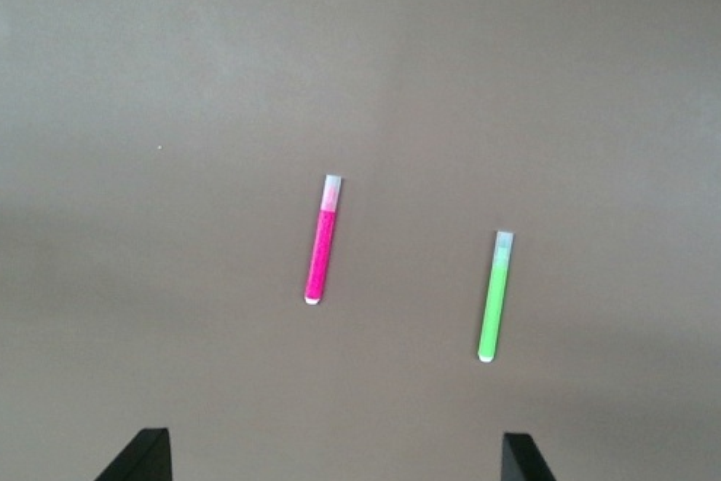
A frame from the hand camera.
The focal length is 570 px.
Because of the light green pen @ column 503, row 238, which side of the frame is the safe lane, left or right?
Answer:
Left
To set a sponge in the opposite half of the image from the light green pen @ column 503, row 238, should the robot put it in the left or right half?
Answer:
Left
